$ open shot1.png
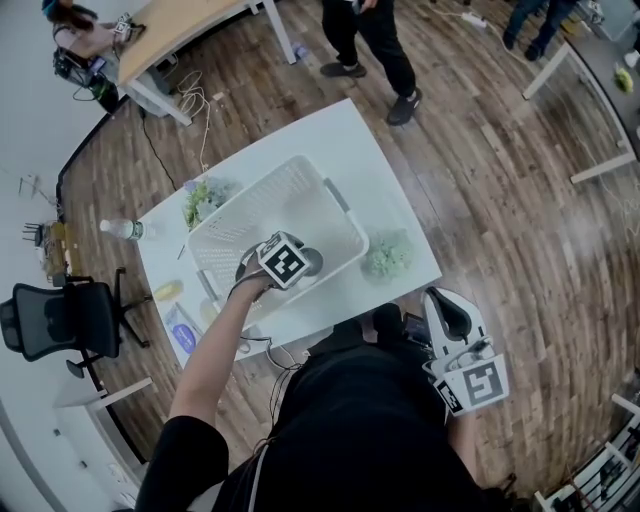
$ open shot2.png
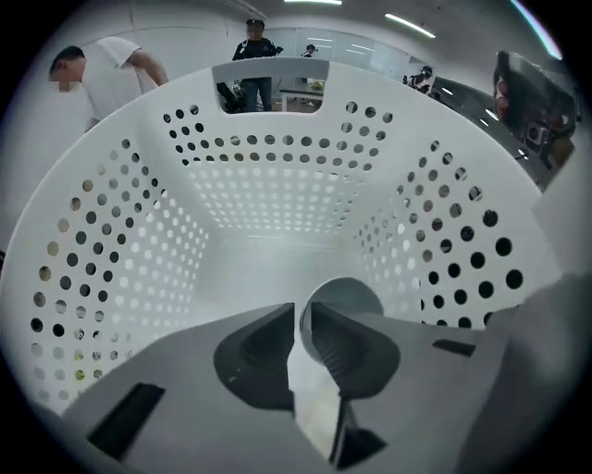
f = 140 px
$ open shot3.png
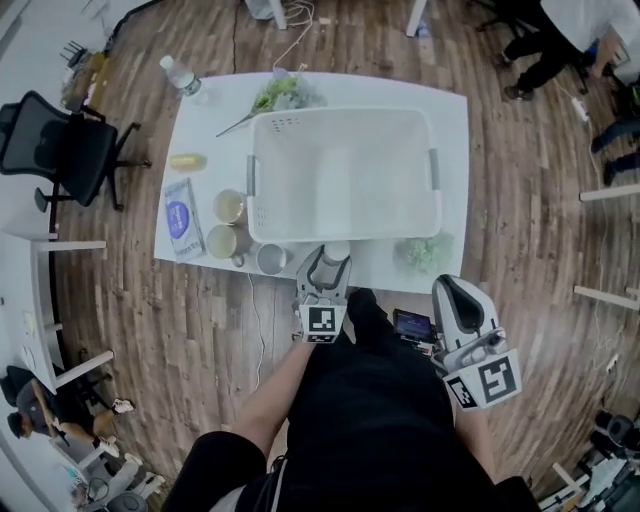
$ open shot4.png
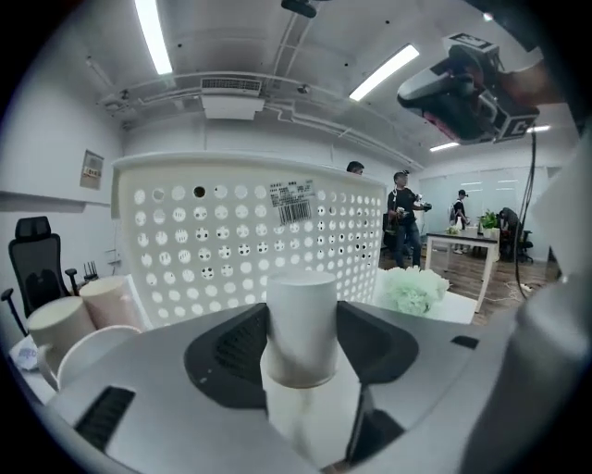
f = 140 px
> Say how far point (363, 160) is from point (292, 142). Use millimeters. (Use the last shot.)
1972
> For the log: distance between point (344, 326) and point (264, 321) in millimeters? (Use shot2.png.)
54
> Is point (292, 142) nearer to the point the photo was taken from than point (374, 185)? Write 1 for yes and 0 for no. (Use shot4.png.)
0
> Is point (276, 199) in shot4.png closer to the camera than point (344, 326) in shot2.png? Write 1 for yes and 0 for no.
0
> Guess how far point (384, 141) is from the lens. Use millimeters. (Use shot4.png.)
3272
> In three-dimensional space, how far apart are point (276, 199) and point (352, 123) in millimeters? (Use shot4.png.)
4187
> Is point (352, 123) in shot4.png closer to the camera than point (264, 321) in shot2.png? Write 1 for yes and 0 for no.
0
